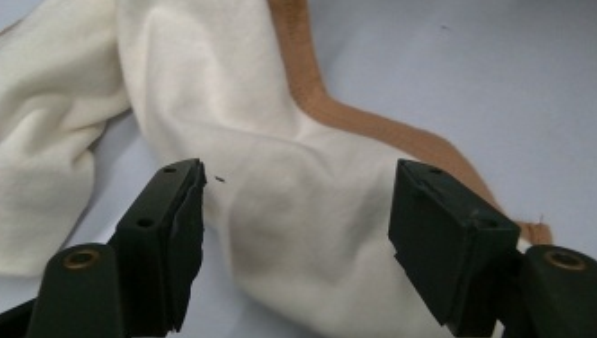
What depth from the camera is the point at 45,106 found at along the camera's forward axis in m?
0.134

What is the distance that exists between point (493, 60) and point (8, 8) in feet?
0.804

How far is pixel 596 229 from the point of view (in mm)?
141

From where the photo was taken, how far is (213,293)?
13.0 cm

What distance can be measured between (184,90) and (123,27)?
0.037 meters

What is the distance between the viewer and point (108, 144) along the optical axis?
159mm

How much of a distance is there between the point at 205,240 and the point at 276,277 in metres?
0.042

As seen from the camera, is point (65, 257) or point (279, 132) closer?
point (65, 257)

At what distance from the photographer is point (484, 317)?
0.247 ft

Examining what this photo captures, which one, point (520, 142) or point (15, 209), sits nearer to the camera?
point (15, 209)

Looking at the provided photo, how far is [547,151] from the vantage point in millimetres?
155

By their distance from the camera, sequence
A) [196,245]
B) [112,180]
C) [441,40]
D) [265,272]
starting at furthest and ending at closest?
1. [441,40]
2. [112,180]
3. [265,272]
4. [196,245]

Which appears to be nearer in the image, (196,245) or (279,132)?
(196,245)

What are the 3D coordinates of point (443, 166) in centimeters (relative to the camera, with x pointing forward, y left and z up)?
(15.1, -5.4, 0.1)

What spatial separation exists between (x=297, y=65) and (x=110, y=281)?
4.95 inches

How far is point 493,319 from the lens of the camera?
7.5 centimetres

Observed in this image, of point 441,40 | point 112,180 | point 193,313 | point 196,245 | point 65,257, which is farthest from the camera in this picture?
point 441,40

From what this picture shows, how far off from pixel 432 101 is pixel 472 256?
10.7 centimetres

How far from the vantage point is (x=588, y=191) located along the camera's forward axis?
0.147m

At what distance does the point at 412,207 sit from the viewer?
9.0 centimetres

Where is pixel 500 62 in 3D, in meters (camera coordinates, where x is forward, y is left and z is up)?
(0.177, -0.087, 0.046)

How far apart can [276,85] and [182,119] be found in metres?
0.033

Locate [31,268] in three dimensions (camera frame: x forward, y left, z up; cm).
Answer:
(13.0, 9.5, -3.5)
